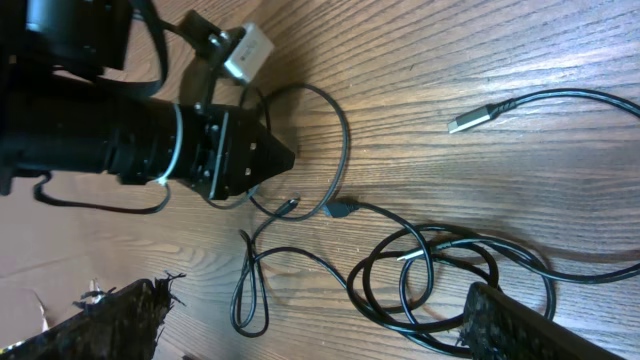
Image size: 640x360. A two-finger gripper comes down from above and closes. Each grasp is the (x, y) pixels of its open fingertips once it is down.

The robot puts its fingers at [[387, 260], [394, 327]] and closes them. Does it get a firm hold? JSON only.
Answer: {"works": true}

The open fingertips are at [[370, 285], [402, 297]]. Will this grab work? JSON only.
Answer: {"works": false, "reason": "too_narrow"}

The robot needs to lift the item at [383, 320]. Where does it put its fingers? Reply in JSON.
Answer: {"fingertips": [[393, 276], [394, 316]]}

